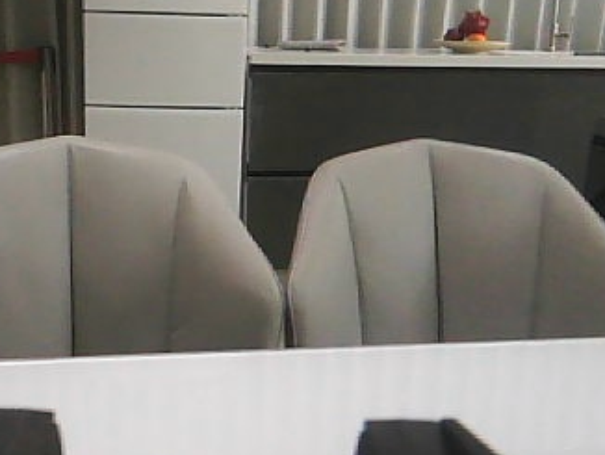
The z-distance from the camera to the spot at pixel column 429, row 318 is 128.5 cm.
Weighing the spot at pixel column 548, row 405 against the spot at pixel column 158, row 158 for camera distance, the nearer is the spot at pixel column 548, row 405.
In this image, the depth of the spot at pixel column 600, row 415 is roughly 82.4 cm.
